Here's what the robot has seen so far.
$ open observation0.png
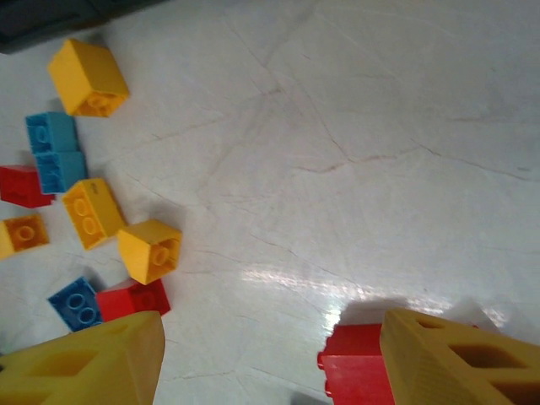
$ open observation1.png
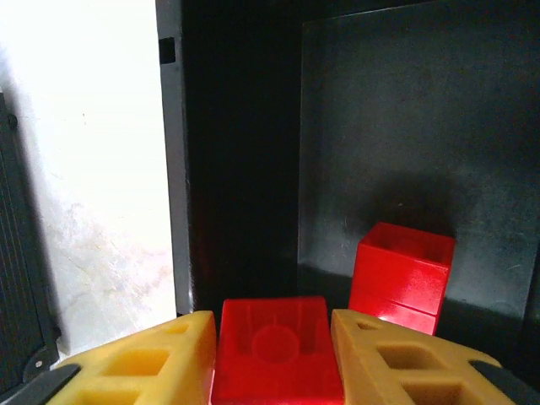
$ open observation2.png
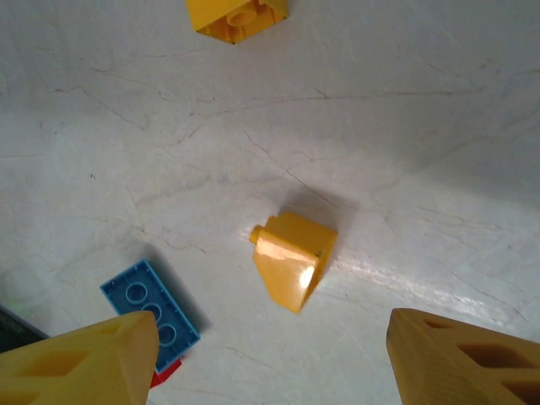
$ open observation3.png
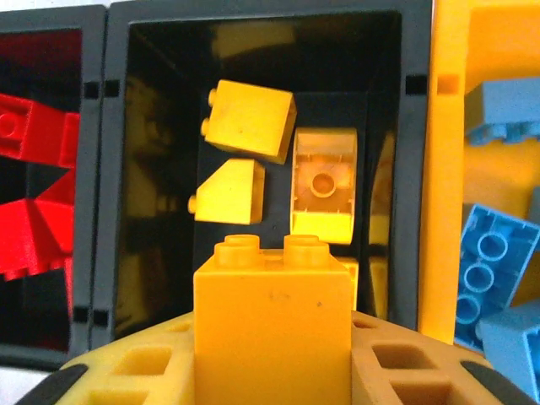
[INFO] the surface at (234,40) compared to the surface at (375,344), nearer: The surface at (375,344)
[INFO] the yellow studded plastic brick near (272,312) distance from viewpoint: 6 cm
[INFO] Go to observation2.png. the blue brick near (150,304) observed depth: 21 cm
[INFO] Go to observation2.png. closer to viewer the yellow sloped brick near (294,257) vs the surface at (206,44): The yellow sloped brick near (294,257)
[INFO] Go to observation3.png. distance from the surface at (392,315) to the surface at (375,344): 5 cm
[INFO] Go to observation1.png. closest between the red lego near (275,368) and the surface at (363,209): The red lego near (275,368)
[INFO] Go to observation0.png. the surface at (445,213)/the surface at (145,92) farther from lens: The surface at (145,92)
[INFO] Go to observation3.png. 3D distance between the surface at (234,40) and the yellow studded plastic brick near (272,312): 11 cm
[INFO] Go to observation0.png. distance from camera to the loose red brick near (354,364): 16 cm
